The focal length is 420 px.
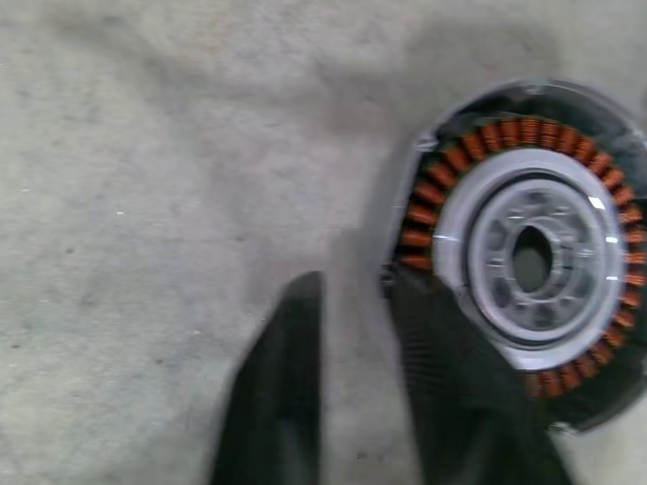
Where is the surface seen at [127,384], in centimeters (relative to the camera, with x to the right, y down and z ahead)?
(-5.3, 3.8, 11.0)

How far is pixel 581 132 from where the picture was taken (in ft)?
0.404

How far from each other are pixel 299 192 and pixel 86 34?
0.069 meters

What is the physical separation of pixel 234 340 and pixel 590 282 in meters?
0.104

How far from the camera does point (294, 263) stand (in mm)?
121

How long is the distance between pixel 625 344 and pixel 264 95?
0.419 ft

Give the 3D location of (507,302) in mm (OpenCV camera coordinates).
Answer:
(50, 16, 112)

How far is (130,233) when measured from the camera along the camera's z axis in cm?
11.0

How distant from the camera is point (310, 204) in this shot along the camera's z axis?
4.82 inches

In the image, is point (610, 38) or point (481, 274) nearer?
point (481, 274)

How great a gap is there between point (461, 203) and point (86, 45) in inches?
4.18

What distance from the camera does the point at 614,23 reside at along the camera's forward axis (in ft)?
0.508

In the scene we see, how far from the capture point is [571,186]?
118 millimetres

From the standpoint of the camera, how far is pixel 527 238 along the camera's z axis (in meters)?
0.117

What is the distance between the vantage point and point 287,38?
4.75 inches

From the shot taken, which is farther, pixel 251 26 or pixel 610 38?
pixel 610 38

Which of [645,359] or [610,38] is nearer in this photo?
[645,359]
